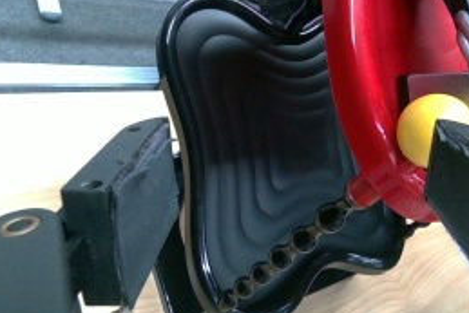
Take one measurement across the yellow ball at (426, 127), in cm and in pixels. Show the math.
Physical size ≈ 3.2 cm
Endpoints: (400, 150), (459, 100)
Size in pixels = √((459 - 400)² + (150 - 100)²) = 77 px
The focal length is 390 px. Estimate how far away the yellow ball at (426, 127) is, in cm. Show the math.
Depth = focal length · physical size / size in pixels = 390 · 3.2 / 77 = 16.2 cm
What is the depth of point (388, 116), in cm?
17.9
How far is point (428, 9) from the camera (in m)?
0.23
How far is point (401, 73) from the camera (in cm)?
20.4
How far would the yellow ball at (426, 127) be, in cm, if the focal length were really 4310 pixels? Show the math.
Depth = focal length · physical size / size in pixels = 4310 · 3.2 / 77 = 179.1 cm
